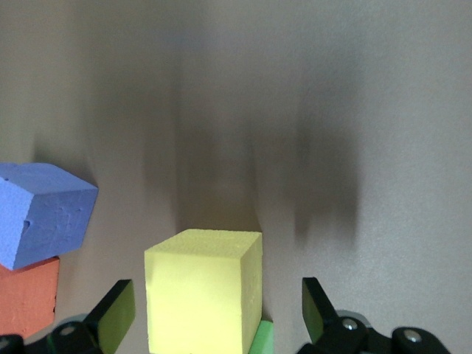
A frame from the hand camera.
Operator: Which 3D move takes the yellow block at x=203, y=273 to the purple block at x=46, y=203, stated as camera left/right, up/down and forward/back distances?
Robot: Left by 12 cm; up by 3 cm; forward by 5 cm.
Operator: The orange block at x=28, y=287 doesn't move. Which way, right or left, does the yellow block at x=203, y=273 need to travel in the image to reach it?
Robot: Left.
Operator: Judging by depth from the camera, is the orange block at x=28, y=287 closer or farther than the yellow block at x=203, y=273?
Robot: Farther.
